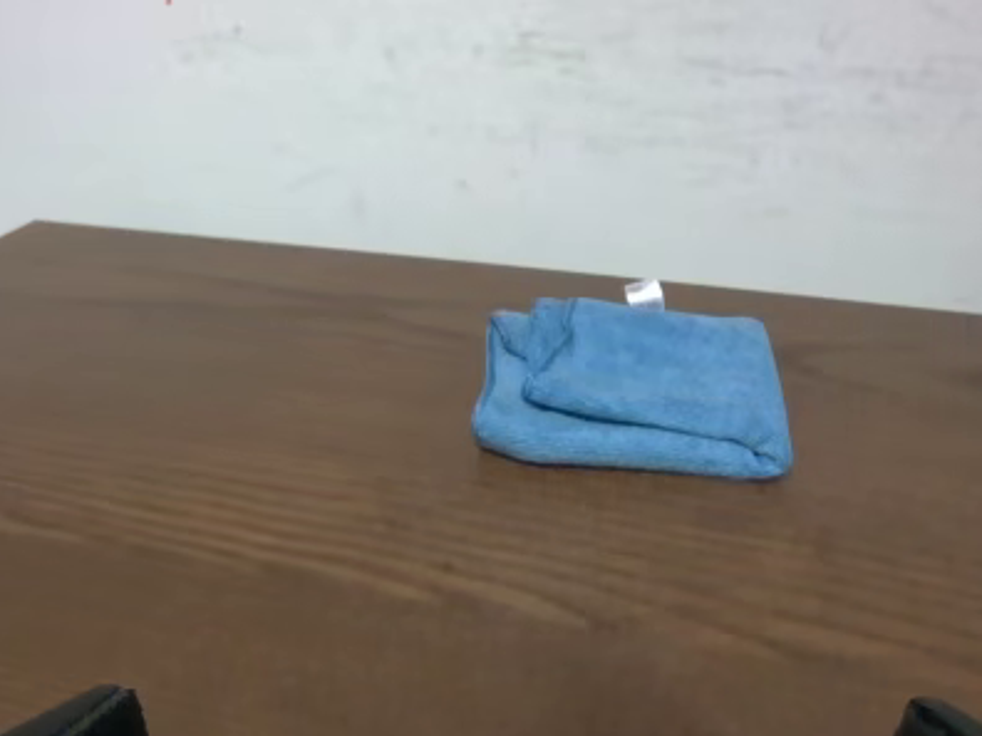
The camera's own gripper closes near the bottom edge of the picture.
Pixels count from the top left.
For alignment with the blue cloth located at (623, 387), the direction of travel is right.
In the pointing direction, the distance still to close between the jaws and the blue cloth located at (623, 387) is 12.5in.
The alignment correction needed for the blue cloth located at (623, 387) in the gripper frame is 2.3in right and 3.3in down.
